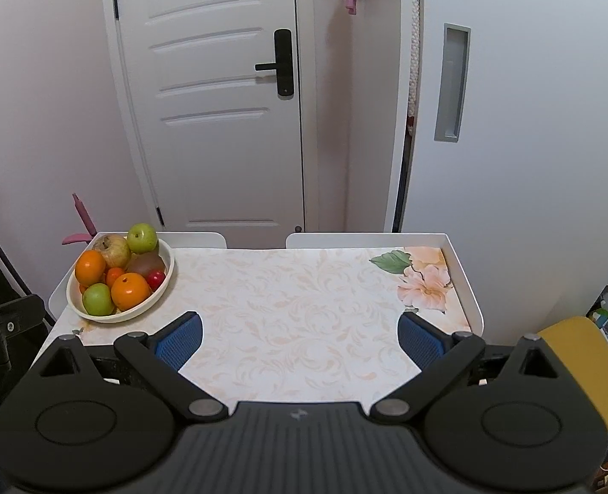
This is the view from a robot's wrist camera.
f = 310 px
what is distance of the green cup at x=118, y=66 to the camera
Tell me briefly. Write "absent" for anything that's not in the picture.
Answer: absent
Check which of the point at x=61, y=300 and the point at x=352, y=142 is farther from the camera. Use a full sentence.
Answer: For the point at x=61, y=300 versus the point at x=352, y=142, the deeper object is the point at x=352, y=142.
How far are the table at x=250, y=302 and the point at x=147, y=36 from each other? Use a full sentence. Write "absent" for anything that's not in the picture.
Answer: The point at x=147, y=36 lies at a distance from the table at x=250, y=302 of about 123.6 cm.
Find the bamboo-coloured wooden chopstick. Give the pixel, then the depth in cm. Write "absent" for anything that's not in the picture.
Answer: absent
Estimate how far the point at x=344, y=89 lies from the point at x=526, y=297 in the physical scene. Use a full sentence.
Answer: In the real scene, the point at x=526, y=297 and the point at x=344, y=89 are separated by 98.9 cm, point to point.
